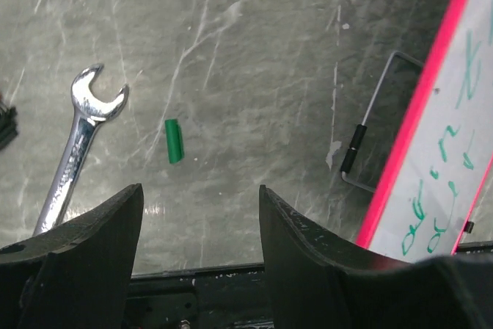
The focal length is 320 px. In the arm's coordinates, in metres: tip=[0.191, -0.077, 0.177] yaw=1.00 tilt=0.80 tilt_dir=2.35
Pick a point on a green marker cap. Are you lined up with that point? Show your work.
Green marker cap: at (172, 128)
Where the gripper would land if it went straight down: (171, 155)
Gap right in the image: about 0.000 m
Gap up in the image: about 0.025 m
Image right, in the arm's axes = (cos(yaw), sin(yaw)) = (cos(1.00), sin(1.00)) = (0.540, 0.841)
Image up, in the arm's axes = (-sin(yaw), cos(yaw)) = (-0.841, 0.540)
Move = gap right * image right + gap up * image up = 0.000 * (0.540, 0.841) + 0.025 * (-0.841, 0.540) = (-0.021, 0.014) m
New position = tip + move = (0.191, -0.077) + (-0.021, 0.014) = (0.170, -0.063) m
Distance to move = sqrt((-0.021)^2 + 0.014^2) = 0.025 m
Lined up (within 0.02 m)? 0.025 >= 0.02, so no
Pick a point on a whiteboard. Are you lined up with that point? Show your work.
Whiteboard: at (470, 84)
Where the gripper would land if it went straight down: (171, 155)
Gap right in the image: about 0.172 m
Gap up in the image: about 0.058 m
Image right, in the arm's axes = (cos(yaw), sin(yaw)) = (cos(1.00), sin(1.00)) = (0.540, 0.841)
Image up, in the arm's axes = (-sin(yaw), cos(yaw)) = (-0.841, 0.540)
Move = gap right * image right + gap up * image up = 0.172 * (0.540, 0.841) + 0.058 * (-0.841, 0.540) = (0.044, 0.176) m
New position = tip + move = (0.191, -0.077) + (0.044, 0.176) = (0.235, 0.099) m
Distance to move = sqrt(0.044^2 + 0.176^2) = 0.181 m
Lined up (within 0.02 m)? 0.181 >= 0.02, so no
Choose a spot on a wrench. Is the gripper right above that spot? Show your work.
Wrench: at (95, 111)
Where the gripper would land if it went straight down: (171, 155)
Gap right in the image: about -0.070 m
Gap up in the image: about 0.041 m
Image right, in the arm's axes = (cos(yaw), sin(yaw)) = (cos(1.00), sin(1.00)) = (0.540, 0.841)
Image up, in the arm's axes = (-sin(yaw), cos(yaw)) = (-0.841, 0.540)
Move = gap right * image right + gap up * image up = -0.070 * (0.540, 0.841) + 0.041 * (-0.841, 0.540) = (-0.072, -0.037) m
New position = tip + move = (0.191, -0.077) + (-0.072, -0.037) = (0.119, -0.114) m
Distance to move = sqrt((-0.072)^2 + (-0.037)^2) = 0.081 m
Lined up (within 0.02 m)? 0.081 >= 0.02, so no
